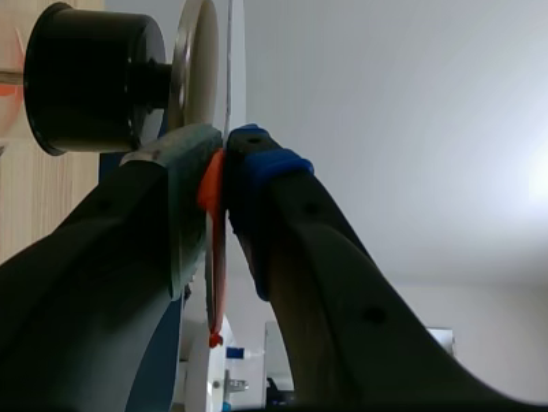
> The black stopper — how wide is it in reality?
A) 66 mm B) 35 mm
B
